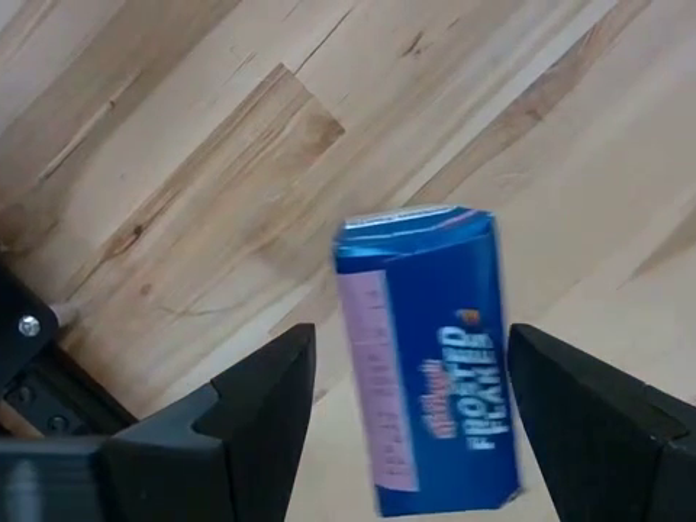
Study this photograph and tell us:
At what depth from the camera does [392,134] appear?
0.225 metres

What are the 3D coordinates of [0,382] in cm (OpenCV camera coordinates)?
(-15.8, 5.5, 22.1)

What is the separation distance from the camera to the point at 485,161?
0.740ft

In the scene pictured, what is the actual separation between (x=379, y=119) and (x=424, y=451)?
15.9cm

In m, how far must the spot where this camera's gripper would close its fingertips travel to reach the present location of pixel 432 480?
0.035

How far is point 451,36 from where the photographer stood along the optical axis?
0.218 meters

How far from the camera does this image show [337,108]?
22.4 cm

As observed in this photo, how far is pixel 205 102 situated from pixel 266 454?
19.4 centimetres

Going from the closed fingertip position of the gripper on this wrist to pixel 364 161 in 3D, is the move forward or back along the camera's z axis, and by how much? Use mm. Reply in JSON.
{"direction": "forward", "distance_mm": 119}

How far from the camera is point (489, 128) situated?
22.3 centimetres

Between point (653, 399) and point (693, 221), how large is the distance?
21.0 cm

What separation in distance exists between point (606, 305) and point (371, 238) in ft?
0.591

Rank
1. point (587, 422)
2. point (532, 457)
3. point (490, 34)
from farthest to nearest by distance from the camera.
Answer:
point (532, 457) > point (490, 34) > point (587, 422)

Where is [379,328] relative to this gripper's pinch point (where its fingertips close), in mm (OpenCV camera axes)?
(-9, -4, 1)

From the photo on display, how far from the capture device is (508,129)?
0.732ft

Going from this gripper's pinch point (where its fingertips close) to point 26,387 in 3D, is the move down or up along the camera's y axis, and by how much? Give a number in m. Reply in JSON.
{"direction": "down", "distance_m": 0.038}

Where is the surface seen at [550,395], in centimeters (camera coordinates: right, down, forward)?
(3.7, 2.5, 8.3)

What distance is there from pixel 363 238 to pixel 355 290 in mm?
13

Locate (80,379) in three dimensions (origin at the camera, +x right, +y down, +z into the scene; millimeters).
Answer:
(-132, 59, 239)

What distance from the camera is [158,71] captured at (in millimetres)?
224

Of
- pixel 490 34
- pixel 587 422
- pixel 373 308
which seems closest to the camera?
pixel 587 422

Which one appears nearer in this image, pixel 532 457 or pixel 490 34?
pixel 490 34

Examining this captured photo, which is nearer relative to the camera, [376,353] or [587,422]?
[587,422]

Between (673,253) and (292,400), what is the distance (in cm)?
23.1

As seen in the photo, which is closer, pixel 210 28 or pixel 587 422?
pixel 587 422

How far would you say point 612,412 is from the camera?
0.214ft

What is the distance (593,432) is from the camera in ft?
0.230
